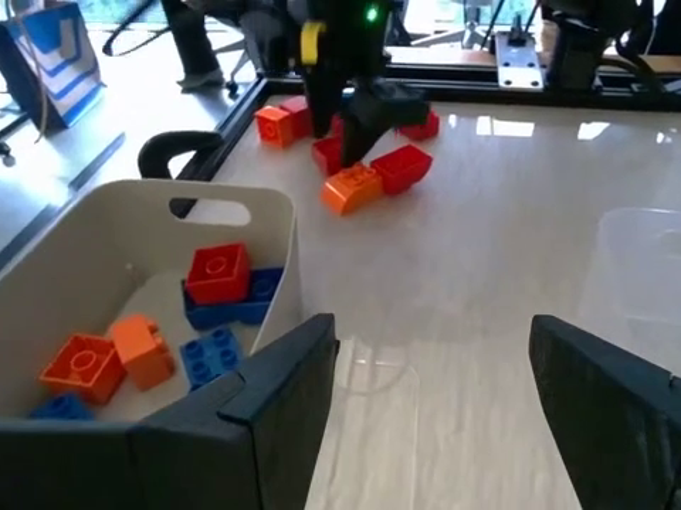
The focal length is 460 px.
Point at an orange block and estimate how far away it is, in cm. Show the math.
Position in the image: (145, 359)
Edge pixels: (126, 318), (158, 383)
Span in the image = √((158 − 126)² + (383 − 318)²) = 72 px
Actual span ≈ 4.3 cm
Depth = focal length × actual span ÷ span in the image = 460 × 4.3 ÷ 72 = 27.5 cm
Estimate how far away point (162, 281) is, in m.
0.335
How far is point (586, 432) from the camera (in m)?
0.080
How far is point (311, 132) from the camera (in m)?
0.494
